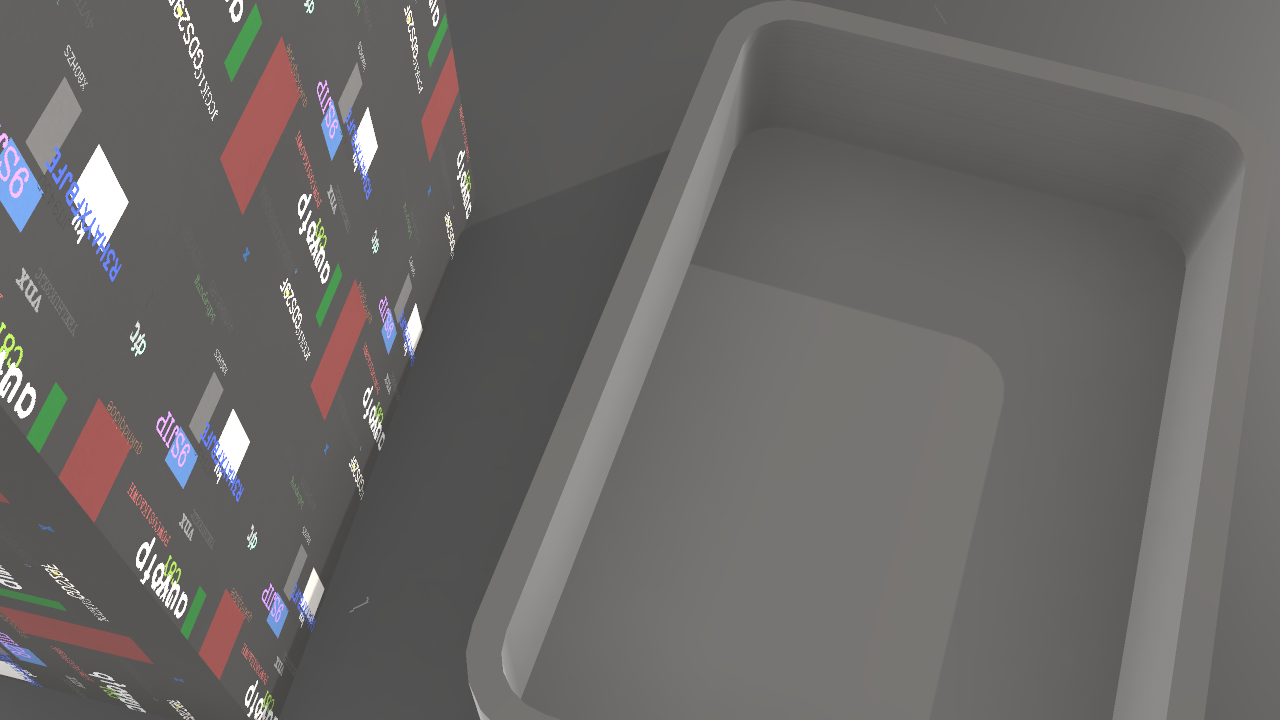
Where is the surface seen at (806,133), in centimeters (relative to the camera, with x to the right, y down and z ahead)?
(4.9, -6.6, 40.8)

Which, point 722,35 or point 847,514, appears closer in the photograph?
point 847,514

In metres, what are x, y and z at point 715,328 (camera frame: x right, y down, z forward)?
(0.020, -0.008, 0.373)

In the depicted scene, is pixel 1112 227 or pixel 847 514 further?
pixel 1112 227

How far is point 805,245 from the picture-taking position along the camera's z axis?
0.388 metres

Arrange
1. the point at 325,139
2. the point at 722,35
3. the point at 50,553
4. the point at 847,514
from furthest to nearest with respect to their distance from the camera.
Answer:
the point at 722,35, the point at 847,514, the point at 325,139, the point at 50,553

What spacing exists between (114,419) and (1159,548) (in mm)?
229

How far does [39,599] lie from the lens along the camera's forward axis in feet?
0.854

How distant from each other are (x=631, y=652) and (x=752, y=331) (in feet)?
0.310

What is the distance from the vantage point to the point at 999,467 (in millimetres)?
352

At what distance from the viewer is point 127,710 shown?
1.059ft

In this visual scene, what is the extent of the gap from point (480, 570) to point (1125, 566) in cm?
15.7

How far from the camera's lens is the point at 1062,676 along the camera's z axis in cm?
32.4

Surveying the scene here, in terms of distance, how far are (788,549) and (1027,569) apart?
5.8 centimetres

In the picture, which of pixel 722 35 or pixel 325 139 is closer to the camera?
pixel 325 139

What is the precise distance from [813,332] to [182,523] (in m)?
0.183

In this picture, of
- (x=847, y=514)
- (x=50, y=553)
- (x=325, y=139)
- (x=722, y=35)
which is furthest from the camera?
(x=722, y=35)

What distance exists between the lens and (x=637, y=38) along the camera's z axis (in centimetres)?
43.2

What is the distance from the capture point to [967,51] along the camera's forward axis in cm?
36.7

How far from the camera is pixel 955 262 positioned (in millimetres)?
385

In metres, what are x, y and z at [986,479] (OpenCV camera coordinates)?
(0.087, 0.030, 0.350)

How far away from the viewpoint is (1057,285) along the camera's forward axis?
381mm

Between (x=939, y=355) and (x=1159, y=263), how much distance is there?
70 mm
